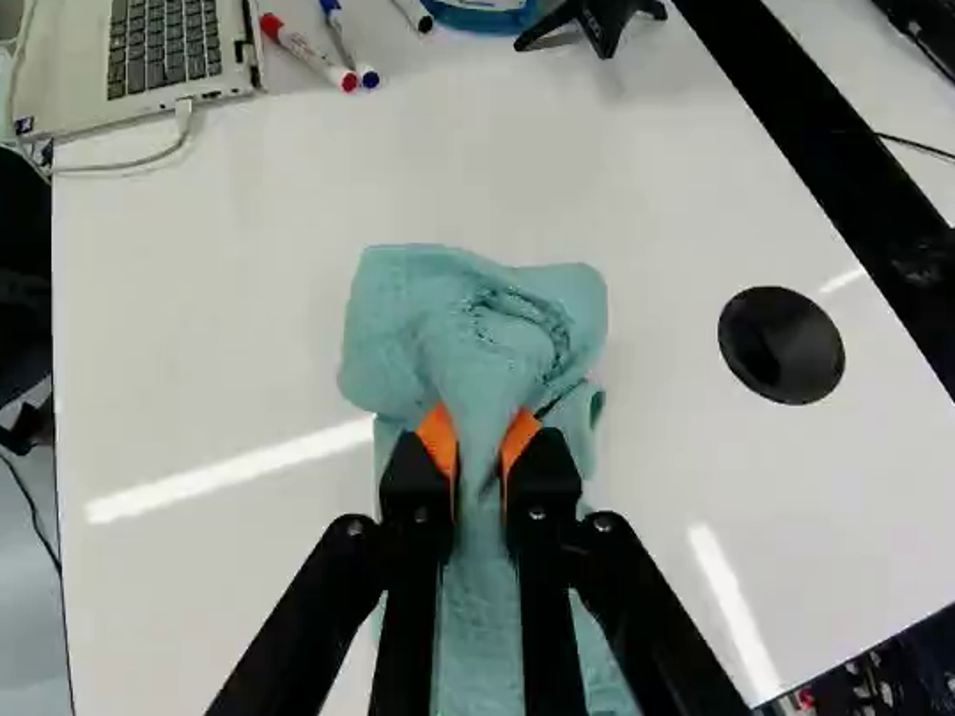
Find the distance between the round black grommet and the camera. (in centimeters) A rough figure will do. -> 31 cm
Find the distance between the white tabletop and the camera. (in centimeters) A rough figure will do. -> 31 cm
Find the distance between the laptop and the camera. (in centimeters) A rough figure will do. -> 39 cm
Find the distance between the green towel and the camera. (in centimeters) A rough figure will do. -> 15 cm
